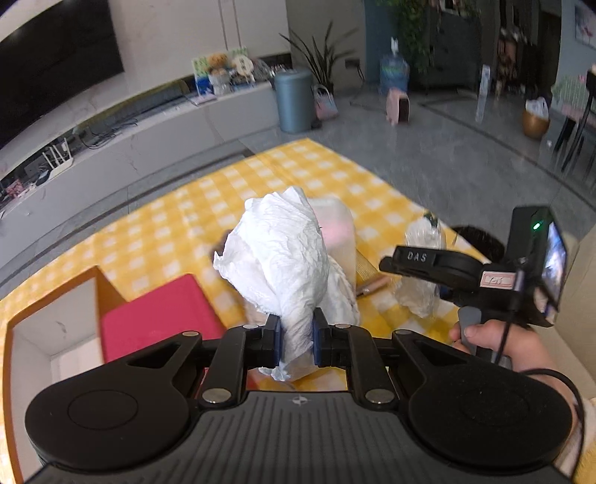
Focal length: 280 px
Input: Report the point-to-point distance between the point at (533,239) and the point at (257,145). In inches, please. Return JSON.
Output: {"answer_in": 62.6}
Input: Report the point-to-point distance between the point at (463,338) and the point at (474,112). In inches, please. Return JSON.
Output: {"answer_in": 99.9}
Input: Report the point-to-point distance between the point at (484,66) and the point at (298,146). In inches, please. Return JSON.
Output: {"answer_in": 133.3}
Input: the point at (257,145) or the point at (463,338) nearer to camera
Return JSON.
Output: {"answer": "point at (463,338)"}
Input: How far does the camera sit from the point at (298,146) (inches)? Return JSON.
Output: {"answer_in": 25.5}
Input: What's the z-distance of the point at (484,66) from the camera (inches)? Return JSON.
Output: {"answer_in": 89.4}
